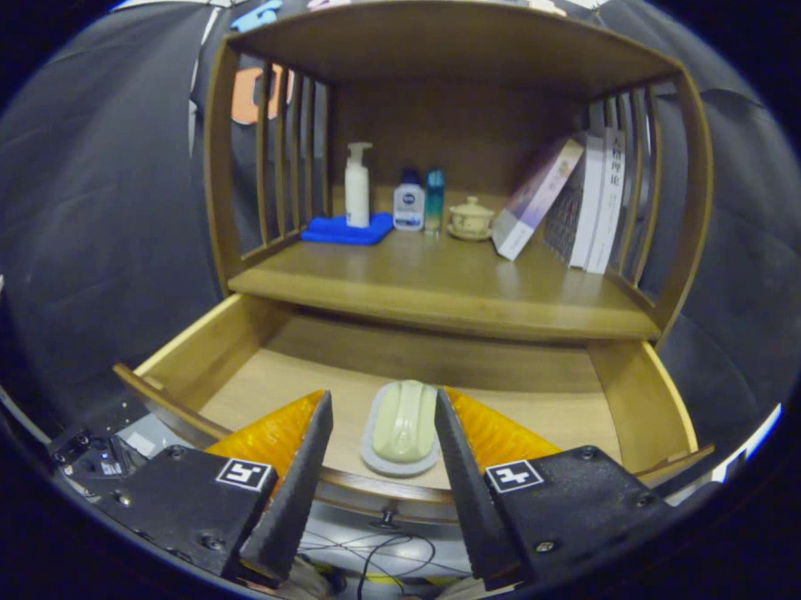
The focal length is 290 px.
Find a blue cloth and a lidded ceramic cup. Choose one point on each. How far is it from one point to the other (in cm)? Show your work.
Blue cloth: at (346, 230), depth ≈ 48.6 cm
Lidded ceramic cup: at (471, 217), depth ≈ 48.6 cm
Offset in the image plane ≈ 21.6 cm
Depth offset = 48.6 − 48.6 = 0.0 cm
Total distance = √(offset in the image plane² + depth offset²) = √(21.6² + 0.0²) = 21.6 cm
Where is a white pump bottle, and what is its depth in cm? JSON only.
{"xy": [357, 185], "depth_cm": 50.9}
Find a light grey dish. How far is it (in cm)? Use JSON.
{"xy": [386, 465], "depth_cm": 20.2}
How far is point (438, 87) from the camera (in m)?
0.444
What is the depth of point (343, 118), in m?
0.517
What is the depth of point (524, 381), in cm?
32.0
